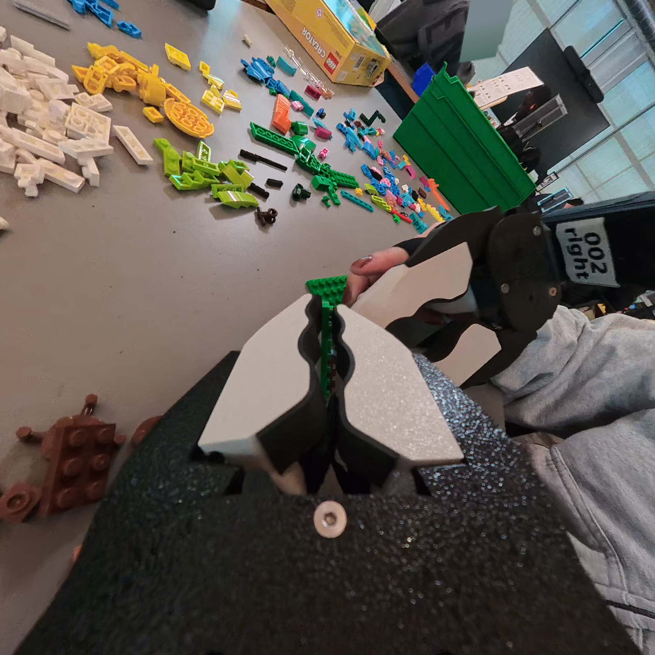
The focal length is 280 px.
Input: Point (417, 350) is how far from the camera? I need it in cm. A rough figure will do.
Output: About 19 centimeters.
Input: Point (571, 60) is how far from the camera? I need it in cm. A rough figure will do.
Output: About 377 centimeters.
Input: Point (606, 426) is how far from the camera? I need it in cm. A rough figure will do.
Output: About 25 centimeters.
Input: Point (33, 83) is how far from the camera? I need it in cm. A rough figure will do.
Output: About 14 centimeters.
Input: Point (376, 66) is how far from the camera? I need it in cm. A rough figure will do.
Output: About 57 centimeters.
Input: Point (337, 475) is how far from the camera? I need it in cm. A rough figure will do.
Output: About 15 centimeters.
Input: Depth estimate for point (386, 110), please. I need it in cm. A rough figure will do.
Output: Point (386, 110) sits about 64 centimeters away.
